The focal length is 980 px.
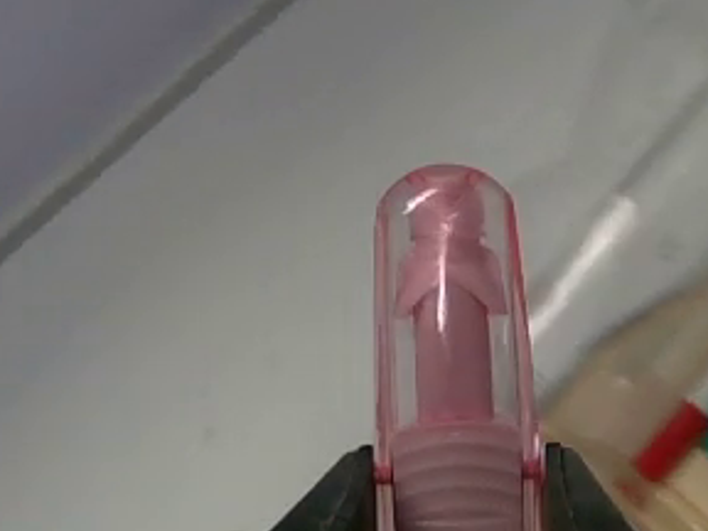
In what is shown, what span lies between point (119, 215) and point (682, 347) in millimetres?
336

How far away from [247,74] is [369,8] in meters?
0.078

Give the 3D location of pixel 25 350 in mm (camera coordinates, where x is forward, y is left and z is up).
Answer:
(555, 176, -47)

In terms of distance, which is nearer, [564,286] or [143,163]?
[564,286]

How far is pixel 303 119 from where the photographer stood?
49.9 cm

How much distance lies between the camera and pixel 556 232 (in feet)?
1.261

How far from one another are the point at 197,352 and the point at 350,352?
0.296ft

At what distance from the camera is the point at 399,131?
45.7 centimetres

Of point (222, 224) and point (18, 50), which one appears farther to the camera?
point (18, 50)

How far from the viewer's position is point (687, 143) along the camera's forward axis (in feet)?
1.200

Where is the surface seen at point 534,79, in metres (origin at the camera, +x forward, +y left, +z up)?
(0.423, -0.079, 0.080)

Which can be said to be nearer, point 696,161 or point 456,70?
point 696,161

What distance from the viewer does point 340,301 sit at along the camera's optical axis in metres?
0.437

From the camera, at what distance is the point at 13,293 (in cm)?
58.2

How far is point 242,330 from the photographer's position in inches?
18.29

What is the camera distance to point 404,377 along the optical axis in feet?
0.462

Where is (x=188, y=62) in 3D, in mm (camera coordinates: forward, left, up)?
(591, 93, 116)

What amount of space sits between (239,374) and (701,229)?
21.8cm

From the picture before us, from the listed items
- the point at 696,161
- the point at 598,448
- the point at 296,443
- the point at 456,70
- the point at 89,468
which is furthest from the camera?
the point at 89,468

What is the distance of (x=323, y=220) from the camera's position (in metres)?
0.463

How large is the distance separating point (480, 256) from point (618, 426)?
210 millimetres

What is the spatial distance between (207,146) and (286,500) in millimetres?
207

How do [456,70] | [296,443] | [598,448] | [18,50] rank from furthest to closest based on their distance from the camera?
[18,50], [456,70], [296,443], [598,448]
